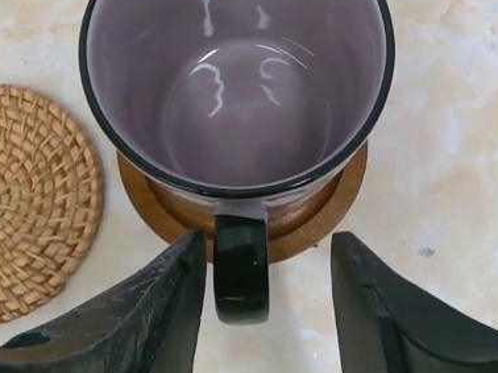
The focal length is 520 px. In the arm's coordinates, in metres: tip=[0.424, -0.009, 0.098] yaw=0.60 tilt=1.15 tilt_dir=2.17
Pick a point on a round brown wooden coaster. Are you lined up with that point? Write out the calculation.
Round brown wooden coaster: at (322, 215)
Spot straight below the gripper: (268, 245)
Gap right in the picture ≈ 0.022 m
Gap up in the picture ≈ 0.023 m
Picture right, in the arm's axes = (cos(yaw), sin(yaw)) = (cos(0.60), sin(0.60)) = (0.825, 0.565)
Picture up, in the arm's axes = (-sin(yaw), cos(yaw)) = (-0.565, 0.825)
Move = gap right × picture right + gap up × picture up = 0.022 × (0.825, 0.565) + 0.023 × (-0.565, 0.825) = (0.005, 0.031) m
New position = tip + move = (0.424, -0.009) + (0.005, 0.031) = (0.429, 0.022) m
Distance to move = √(0.005² + 0.031²) = 0.031 m
Lined up (within 0.02 m)? 0.031 ≥ 0.02, so no
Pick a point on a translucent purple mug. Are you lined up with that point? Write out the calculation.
Translucent purple mug: at (236, 53)
Spot straight below the gripper: (268, 245)
Gap right in the picture ≈ -0.014 m
Gap up in the picture ≈ 0.079 m
Picture right, in the arm's axes = (cos(yaw), sin(yaw)) = (cos(0.60), sin(0.60)) = (0.825, 0.565)
Picture up, in the arm's axes = (-sin(yaw), cos(yaw)) = (-0.565, 0.825)
Move = gap right × picture right + gap up × picture up = -0.014 × (0.825, 0.565) + 0.079 × (-0.565, 0.825) = (-0.056, 0.057) m
New position = tip + move = (0.424, -0.009) + (-0.056, 0.057) = (0.368, 0.048) m
Distance to move = √((-0.056)² + 0.057²) = 0.080 m
Lined up (within 0.02 m)? 0.080 ≥ 0.02, so no
